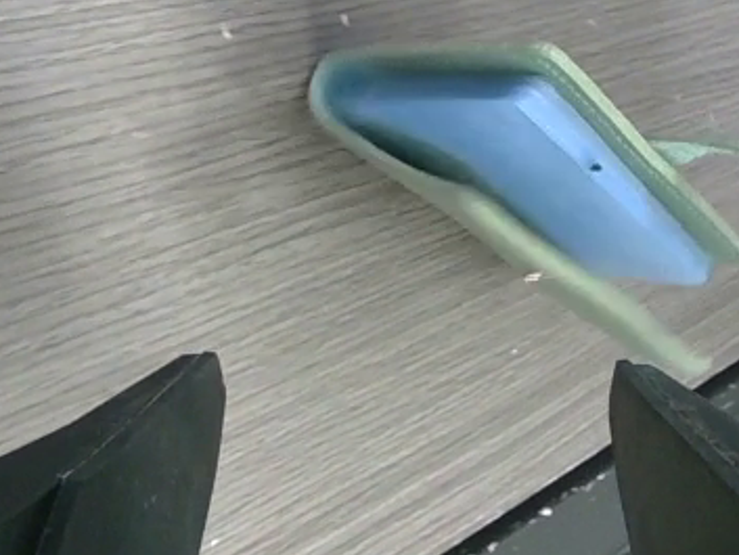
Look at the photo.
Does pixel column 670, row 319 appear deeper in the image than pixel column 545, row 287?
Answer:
Yes.
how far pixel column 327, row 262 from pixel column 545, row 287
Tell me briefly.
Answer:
Roughly 3.6 inches in a straight line.
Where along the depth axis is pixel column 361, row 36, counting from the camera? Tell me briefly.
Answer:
The depth is 9.4 inches.
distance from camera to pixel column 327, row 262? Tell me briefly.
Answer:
Looks like 9.7 inches.
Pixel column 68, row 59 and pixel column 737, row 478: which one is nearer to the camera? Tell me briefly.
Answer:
Closer: pixel column 737, row 478
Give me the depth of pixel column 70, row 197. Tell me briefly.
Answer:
About 7.9 inches.
